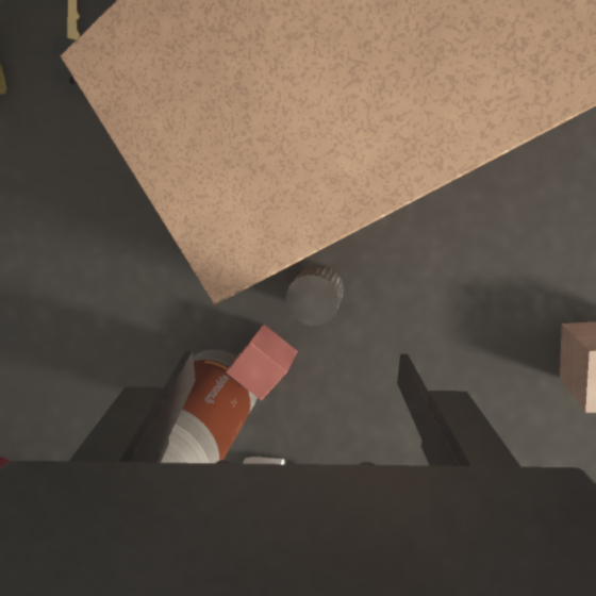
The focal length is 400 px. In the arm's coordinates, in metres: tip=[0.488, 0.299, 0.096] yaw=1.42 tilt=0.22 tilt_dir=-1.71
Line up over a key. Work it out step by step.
Key: at (62, 45)
Going straight down, the gripper lands at: (319, 317)
Error right in the image ≈ -0.147 m
Error up in the image ≈ 0.147 m
Image right, in the arm's axes = (cos(yaw), sin(yaw)) = (cos(1.42), sin(1.42)) = (0.150, 0.989)
Image up, in the arm's axes = (-sin(yaw), cos(yaw)) = (-0.989, 0.150)
Move = error right × image right + error up × image up = -0.147 × (0.150, 0.989) + 0.147 × (-0.989, 0.150) = (-0.167, -0.123) m
New position = tip + move = (0.488, 0.299) + (-0.167, -0.123) = (0.321, 0.176) m
Length of the move = √((-0.167)² + (-0.123)²) = 0.207 m
Already lined up (within 0.02 m)? 0.207 ≥ 0.02, so no
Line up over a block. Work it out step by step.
Block: at (262, 362)
Going straight down, the gripper lands at: (319, 317)
Error right in the image ≈ -0.028 m
Error up in the image ≈ -0.019 m
Image right, in the arm's axes = (cos(yaw), sin(yaw)) = (cos(1.42), sin(1.42)) = (0.150, 0.989)
Image up, in the arm's axes = (-sin(yaw), cos(yaw)) = (-0.989, 0.150)
Move = error right × image right + error up × image up = -0.028 × (0.150, 0.989) + (-0.019) × (-0.989, 0.150) = (0.015, -0.031) m
New position = tip + move = (0.488, 0.299) + (0.015, -0.031) = (0.503, 0.268) m
Length of the move = √(0.015² + (-0.031)²) = 0.034 m
Already lined up (within 0.02 m)? 0.034 ≥ 0.02, so no
